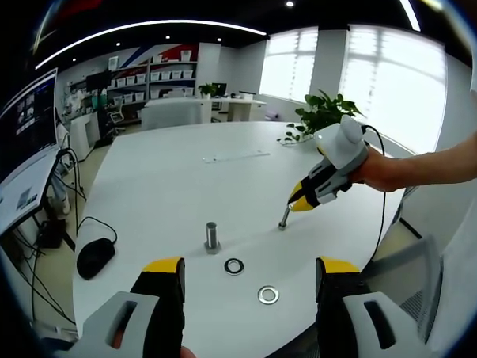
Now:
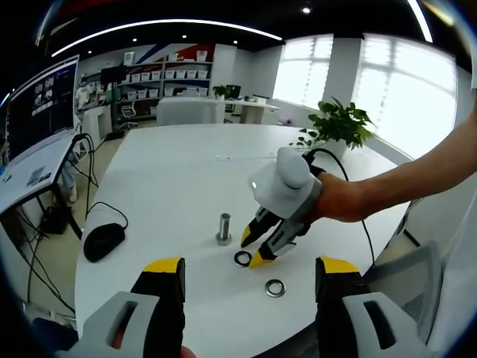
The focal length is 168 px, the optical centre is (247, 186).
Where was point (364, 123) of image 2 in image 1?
[353, 115]
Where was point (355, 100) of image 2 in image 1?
[342, 92]
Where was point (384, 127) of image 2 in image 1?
[374, 117]
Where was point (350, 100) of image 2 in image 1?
[338, 92]
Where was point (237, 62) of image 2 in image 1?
[222, 59]
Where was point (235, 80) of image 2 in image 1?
[220, 78]
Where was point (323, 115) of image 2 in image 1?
[311, 108]
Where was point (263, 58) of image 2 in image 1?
[248, 54]
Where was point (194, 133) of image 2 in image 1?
[180, 135]
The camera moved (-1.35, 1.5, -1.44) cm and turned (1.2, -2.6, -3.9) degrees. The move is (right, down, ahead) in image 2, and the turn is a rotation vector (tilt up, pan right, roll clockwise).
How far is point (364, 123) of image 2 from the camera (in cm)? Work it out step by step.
Same point in image 1: (353, 115)
Lens distortion: too large to triangulate
Depth by eye ~ 77.8 cm
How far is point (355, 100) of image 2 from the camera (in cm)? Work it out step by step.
Same point in image 1: (342, 92)
Lens distortion: too large to triangulate
Depth by eye ~ 217.1 cm
